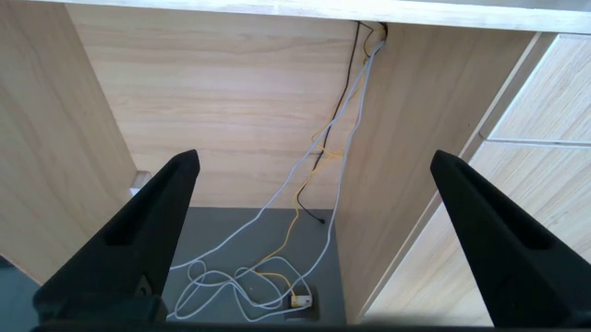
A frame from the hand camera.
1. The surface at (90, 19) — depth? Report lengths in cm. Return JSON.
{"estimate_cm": 76.3}
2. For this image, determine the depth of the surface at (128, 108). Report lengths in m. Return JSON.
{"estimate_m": 0.944}
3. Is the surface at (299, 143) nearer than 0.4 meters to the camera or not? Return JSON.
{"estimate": false}
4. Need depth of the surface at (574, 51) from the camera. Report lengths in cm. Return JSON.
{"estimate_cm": 27.9}
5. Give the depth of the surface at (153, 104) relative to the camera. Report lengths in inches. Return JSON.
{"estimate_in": 36.8}
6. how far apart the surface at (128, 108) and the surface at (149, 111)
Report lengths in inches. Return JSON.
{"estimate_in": 2.3}
